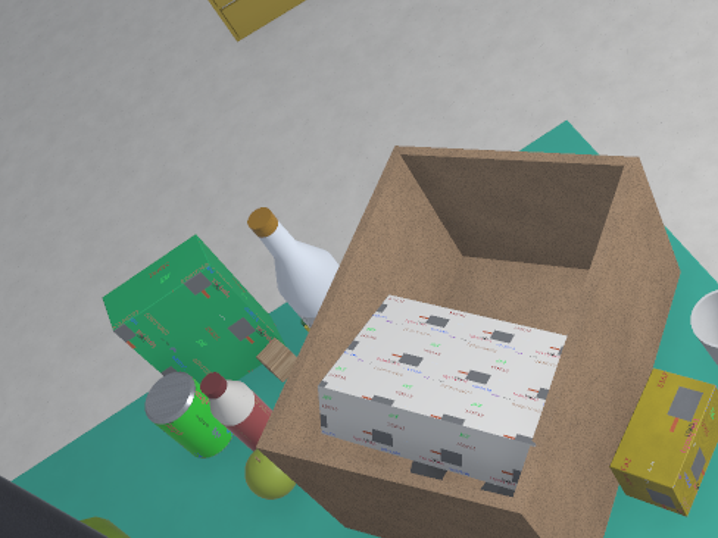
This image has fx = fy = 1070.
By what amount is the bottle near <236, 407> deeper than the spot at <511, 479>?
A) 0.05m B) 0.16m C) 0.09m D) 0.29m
D
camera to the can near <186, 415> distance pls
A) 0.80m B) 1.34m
B
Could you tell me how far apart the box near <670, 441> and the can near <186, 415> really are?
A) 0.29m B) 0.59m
B
